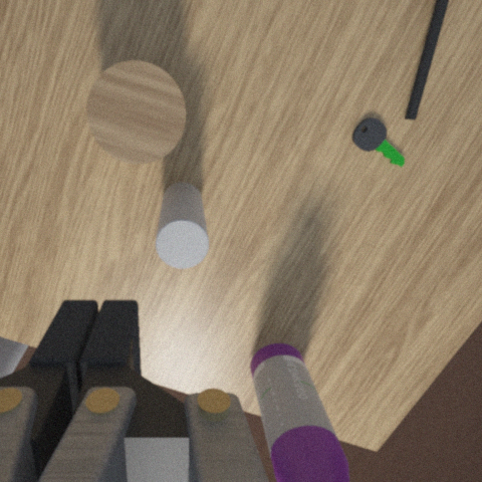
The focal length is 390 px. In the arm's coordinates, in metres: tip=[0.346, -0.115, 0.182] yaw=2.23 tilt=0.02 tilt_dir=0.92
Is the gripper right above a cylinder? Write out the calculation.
Cylinder: at (182, 227)
Spot straight below the gripper: (156, 168)
Gap right in the image: about 0.017 m
Gap up in the image: about -0.013 m
Image right, in the arm's axes = (cos(yaw), sin(yaw)) = (cos(2.23), sin(2.23)) = (-0.612, 0.790)
Image up, in the arm's axes = (-sin(yaw), cos(yaw)) = (-0.790, -0.612)
Move = gap right * image right + gap up * image up = 0.017 * (-0.612, 0.790) + (-0.013) * (-0.790, -0.612) = (0.000, 0.021) m
Target = tip + move = (0.346, -0.115) + (0.000, 0.021) = (0.346, -0.094) m
Length of the move = sqrt(0.000^2 + 0.021^2) = 0.021 m
Lined up (within 0.02 m)? 0.021 >= 0.02, so no
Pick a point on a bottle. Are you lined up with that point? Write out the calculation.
Bottle: at (295, 419)
Spot straight below the gripper: (156, 168)
Gap right in the image: about 0.088 m
Gap up in the image: about -0.141 m
Image right, in the arm's axes = (cos(yaw), sin(yaw)) = (cos(2.23), sin(2.23)) = (-0.612, 0.790)
Image up, in the arm's axes = (-sin(yaw), cos(yaw)) = (-0.790, -0.612)
Move = gap right * image right + gap up * image up = 0.088 * (-0.612, 0.790) + (-0.141) * (-0.790, -0.612) = (0.058, 0.156) m
Target = tip + move = (0.346, -0.115) + (0.058, 0.156) = (0.404, 0.041) m
Length of the move = sqrt(0.058^2 + 0.156^2) = 0.166 m
Lined up (within 0.02 m)? 0.166 >= 0.02, so no
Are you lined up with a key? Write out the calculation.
Key: at (376, 140)
Spot straight below the gripper: (156, 168)
Gap right in the image: about 0.141 m
Gap up in the image: about 0.019 m
Image right, in the arm's axes = (cos(yaw), sin(yaw)) = (cos(2.23), sin(2.23)) = (-0.612, 0.790)
Image up, in the arm's axes = (-sin(yaw), cos(yaw)) = (-0.790, -0.612)
Move = gap right * image right + gap up * image up = 0.141 * (-0.612, 0.790) + 0.019 * (-0.790, -0.612) = (-0.101, 0.100) m
Target = tip + move = (0.346, -0.115) + (-0.101, 0.100) = (0.245, -0.015) m
Length of the move = sqrt((-0.101)^2 + 0.100^2) = 0.142 m
Lined up (within 0.02 m)? 0.142 >= 0.02, so no
